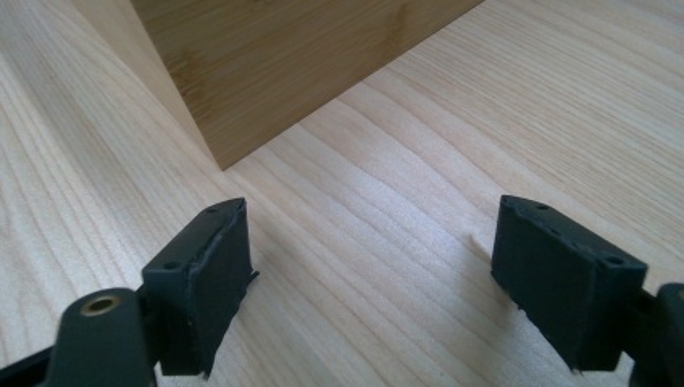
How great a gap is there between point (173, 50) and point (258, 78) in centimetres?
2.7

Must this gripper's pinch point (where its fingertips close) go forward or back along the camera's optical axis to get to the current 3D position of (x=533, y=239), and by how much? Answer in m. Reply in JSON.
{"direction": "back", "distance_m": 0.037}

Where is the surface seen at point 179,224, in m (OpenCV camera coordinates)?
(-0.051, 0.010, 0.110)

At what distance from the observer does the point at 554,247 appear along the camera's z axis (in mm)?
69

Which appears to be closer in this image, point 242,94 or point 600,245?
point 600,245

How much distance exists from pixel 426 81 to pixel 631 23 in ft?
0.343

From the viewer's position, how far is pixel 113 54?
0.494 feet

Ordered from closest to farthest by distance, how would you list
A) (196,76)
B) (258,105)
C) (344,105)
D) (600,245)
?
(600,245), (196,76), (258,105), (344,105)

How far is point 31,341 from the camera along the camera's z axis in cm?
9.3

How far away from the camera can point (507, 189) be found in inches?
4.56

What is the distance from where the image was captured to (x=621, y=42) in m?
0.152

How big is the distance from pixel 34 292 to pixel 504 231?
0.425 ft

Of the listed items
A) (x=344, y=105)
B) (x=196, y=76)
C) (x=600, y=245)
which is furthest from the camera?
(x=344, y=105)

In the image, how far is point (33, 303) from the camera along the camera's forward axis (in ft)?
0.322

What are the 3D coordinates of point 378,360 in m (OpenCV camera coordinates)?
(0.010, 0.043, 0.091)

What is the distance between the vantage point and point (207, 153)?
4.66 inches

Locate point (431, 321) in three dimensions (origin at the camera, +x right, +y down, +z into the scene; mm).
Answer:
(25, 35, 95)

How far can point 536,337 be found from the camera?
9.3 centimetres

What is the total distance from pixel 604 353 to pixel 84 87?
0.606 feet

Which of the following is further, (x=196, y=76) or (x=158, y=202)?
(x=158, y=202)

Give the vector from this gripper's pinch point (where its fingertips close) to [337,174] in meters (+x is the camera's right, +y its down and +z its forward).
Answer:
(-0.010, -0.013, 0.006)

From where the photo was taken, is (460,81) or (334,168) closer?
(334,168)

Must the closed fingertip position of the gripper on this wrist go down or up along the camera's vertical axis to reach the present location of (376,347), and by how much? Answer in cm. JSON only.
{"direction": "down", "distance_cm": 3.4}

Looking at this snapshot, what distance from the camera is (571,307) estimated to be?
0.213 ft

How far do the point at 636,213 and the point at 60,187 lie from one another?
0.189m

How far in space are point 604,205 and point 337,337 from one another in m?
0.094

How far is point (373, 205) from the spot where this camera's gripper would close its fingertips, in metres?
0.003
